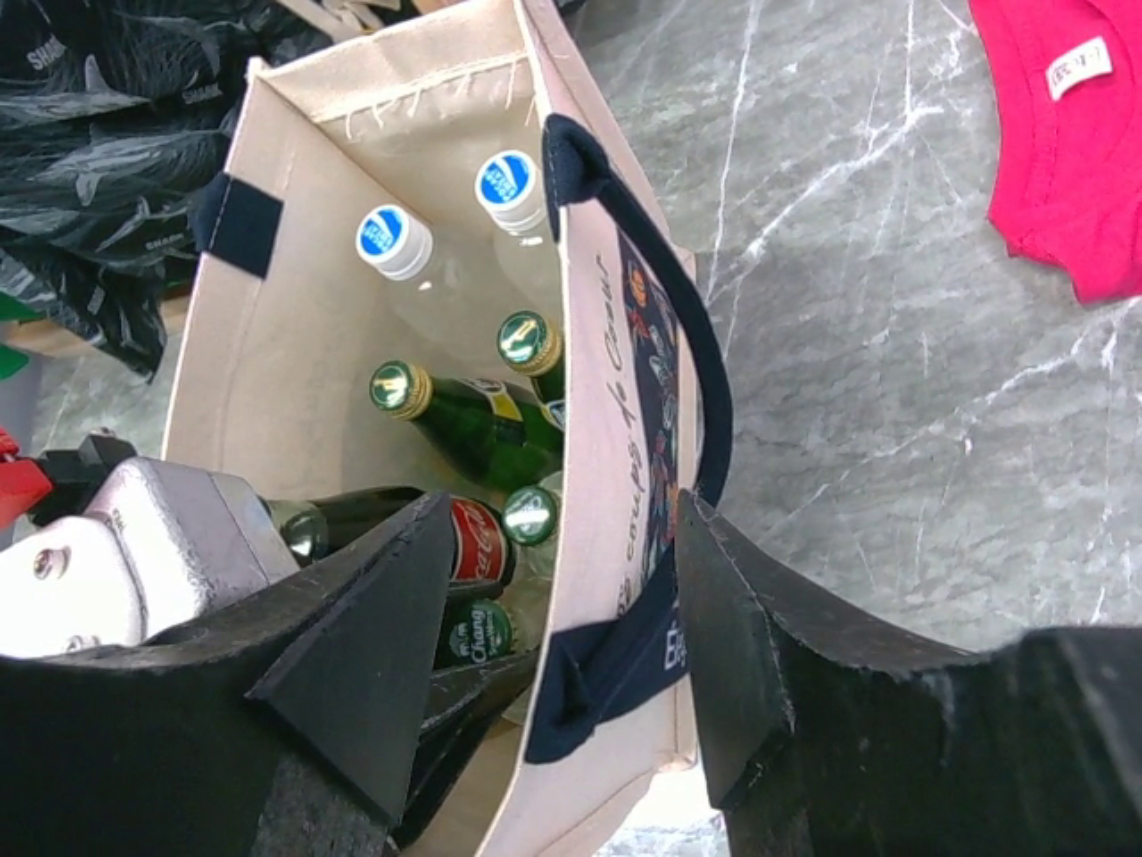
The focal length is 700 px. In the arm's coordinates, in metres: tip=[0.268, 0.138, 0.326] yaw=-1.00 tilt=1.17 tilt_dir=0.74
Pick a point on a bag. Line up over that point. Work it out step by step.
Bag: pixel (402, 108)
Spot straight below the gripper: (773, 577)
Error right in the picture ≈ -0.121 m
Error up in the picture ≈ 0.202 m
Picture right, in the arm's axes = (cos(yaw), sin(yaw)) = (cos(-1.00), sin(-1.00)) = (0.540, -0.841)
Picture up, in the arm's axes = (-sin(yaw), cos(yaw)) = (0.841, 0.540)
Move = error right × picture right + error up × picture up = -0.121 × (0.540, -0.841) + 0.202 × (0.841, 0.540) = (0.105, 0.211) m
Goal = tip + move = (0.268, 0.138) + (0.105, 0.211) = (0.373, 0.349) m
Length of the move = √(0.105² + 0.211²) = 0.236 m
Lined up before the move (within 0.02 m)? 0.236 ≥ 0.02, so no
